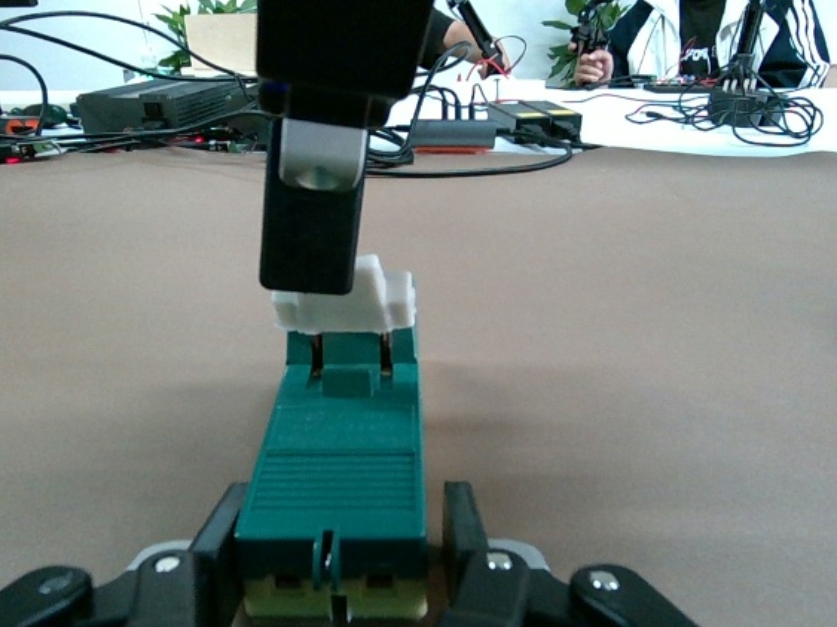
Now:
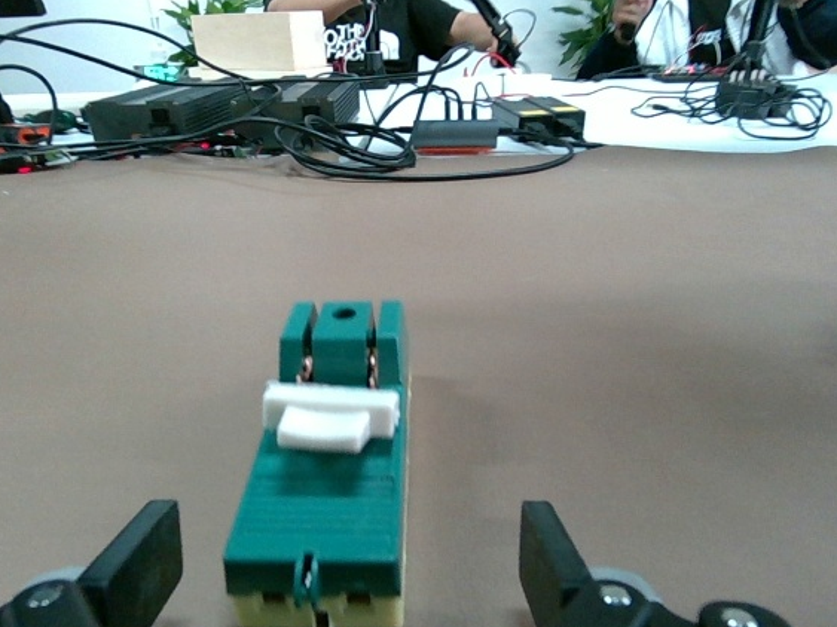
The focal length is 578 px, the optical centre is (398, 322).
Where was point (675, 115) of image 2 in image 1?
[669, 121]
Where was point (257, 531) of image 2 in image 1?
[272, 509]
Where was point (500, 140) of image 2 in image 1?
[497, 141]
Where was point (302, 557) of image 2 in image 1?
[321, 535]
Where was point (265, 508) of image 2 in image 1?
[278, 485]
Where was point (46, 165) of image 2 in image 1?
[35, 156]
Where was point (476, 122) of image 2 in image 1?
[474, 122]
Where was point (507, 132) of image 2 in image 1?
[504, 133]
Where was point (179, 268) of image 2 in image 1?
[174, 255]
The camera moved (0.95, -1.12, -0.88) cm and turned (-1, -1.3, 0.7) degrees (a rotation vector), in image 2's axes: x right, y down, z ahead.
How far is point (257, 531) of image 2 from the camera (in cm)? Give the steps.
Same point in image 1: (272, 509)
Lens distortion: small
Corrected for the turn = (272, 509) rotated by (1, 1.3, -0.7) degrees = (289, 499)
Disparity in x = 289 - 257 = 32 px
Pixels from centre = 289 - 398 = -109 px
Depth = (focal length × move right - pixels from centre × move ahead) / disparity = (578 × 0.95 - (-109) × (-0.88)) / 32 = (549.1 - 95.92) / 32 = 453.18 / 32 = 14.2 cm
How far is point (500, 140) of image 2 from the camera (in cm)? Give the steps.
Same point in image 1: (497, 141)
Lens distortion: small
Corrected for the turn = (497, 141) rotated by (1, 1.3, -0.7) degrees = (509, 128)
Disparity in y = 128 - 140 = -12 px
Pixels from centre = 128 - 322 = -194 px
Depth = (focal length × move down - pixels from centre × move ahead) / disparity = (578 × (-1.12) - (-194) × (-0.88)) / (-12) = (-647.36 - 170.72) / (-12) = -818.08 / (-12) = 68.2 cm
